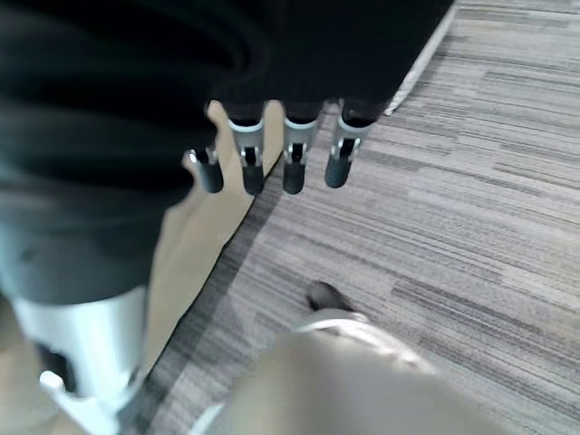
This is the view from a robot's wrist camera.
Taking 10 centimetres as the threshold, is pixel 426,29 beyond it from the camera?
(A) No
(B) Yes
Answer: (A)
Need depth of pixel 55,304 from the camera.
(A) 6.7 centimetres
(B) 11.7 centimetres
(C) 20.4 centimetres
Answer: (B)
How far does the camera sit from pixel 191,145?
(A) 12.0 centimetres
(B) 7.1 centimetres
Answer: (B)
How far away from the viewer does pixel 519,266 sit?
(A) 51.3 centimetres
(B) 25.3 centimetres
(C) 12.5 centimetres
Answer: (A)
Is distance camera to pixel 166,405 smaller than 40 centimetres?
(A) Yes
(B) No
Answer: (B)
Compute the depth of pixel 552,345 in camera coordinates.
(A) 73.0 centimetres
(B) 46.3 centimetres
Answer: (B)
